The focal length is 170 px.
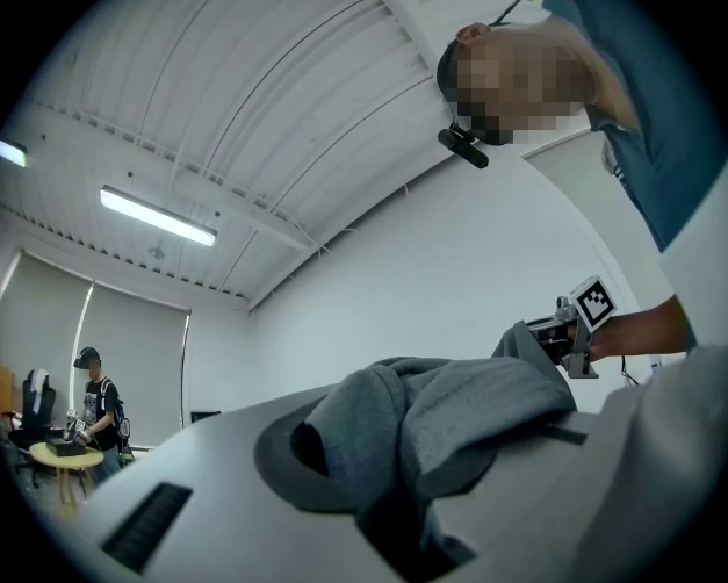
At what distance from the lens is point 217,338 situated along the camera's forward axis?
218.7cm

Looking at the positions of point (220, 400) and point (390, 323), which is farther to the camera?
point (220, 400)

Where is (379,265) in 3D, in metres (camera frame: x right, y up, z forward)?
(0.124, 0.215, 1.423)

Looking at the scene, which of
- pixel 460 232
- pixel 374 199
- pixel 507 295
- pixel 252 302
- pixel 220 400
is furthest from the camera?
pixel 252 302

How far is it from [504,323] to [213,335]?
338.1 cm

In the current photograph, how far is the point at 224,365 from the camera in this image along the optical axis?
6.909ft

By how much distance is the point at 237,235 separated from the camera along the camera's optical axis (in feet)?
5.395

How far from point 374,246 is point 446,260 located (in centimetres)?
64.6

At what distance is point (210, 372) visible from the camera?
6.260ft

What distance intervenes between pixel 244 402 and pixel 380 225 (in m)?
3.022

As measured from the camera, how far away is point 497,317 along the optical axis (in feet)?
2.687

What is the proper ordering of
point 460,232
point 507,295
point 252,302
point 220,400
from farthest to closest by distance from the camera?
point 252,302
point 220,400
point 460,232
point 507,295

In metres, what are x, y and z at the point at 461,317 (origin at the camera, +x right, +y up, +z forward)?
(0.574, -0.155, 0.948)

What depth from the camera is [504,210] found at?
35.39 inches

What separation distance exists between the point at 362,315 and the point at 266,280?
174.0cm

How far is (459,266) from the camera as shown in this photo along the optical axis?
3.365 feet

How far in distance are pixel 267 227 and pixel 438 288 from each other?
5.027 feet

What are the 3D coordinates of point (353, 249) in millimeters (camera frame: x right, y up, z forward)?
(-101, 411, 1665)

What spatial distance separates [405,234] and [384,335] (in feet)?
2.632

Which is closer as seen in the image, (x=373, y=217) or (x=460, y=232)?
(x=460, y=232)

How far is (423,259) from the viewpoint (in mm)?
1193

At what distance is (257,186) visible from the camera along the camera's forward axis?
4.131ft
